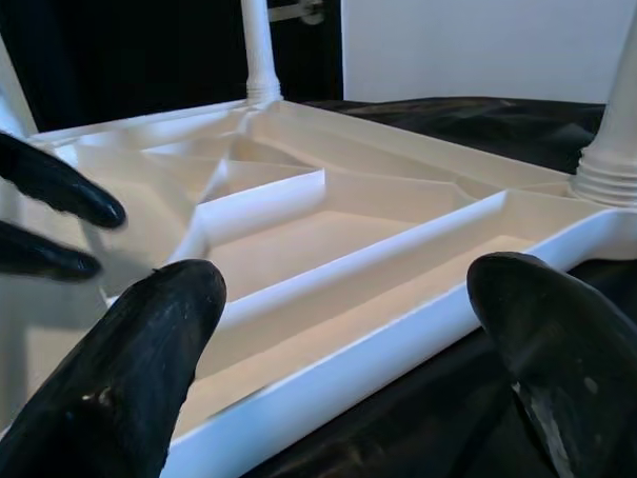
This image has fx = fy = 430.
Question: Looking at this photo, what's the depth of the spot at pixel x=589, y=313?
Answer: 6.9 cm

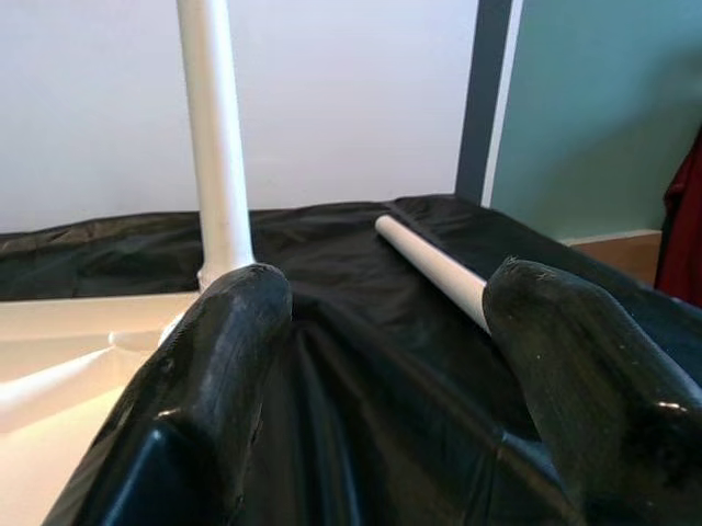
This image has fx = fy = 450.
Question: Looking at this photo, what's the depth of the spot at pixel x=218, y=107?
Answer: 31.6 cm

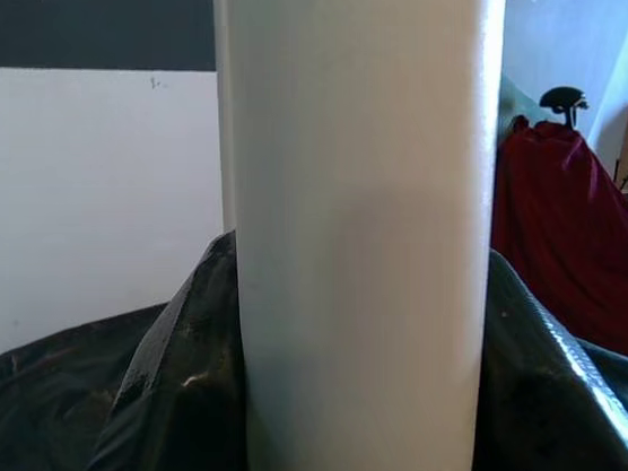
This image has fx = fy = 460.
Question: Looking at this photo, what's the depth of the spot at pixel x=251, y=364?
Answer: 6.3 cm

